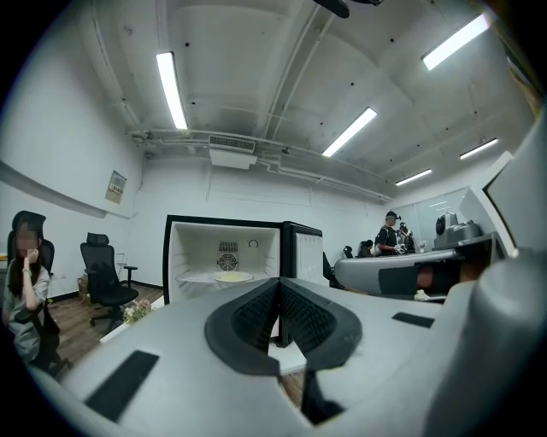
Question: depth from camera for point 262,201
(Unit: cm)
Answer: About 297.1 cm.

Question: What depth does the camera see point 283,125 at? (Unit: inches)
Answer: 95.1 in from the camera.

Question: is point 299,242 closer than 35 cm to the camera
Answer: No

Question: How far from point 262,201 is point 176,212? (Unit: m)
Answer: They're about 1.934 m apart.

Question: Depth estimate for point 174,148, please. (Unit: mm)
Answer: Maybe 2360 mm.

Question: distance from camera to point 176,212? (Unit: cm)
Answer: It's about 235.6 cm away.

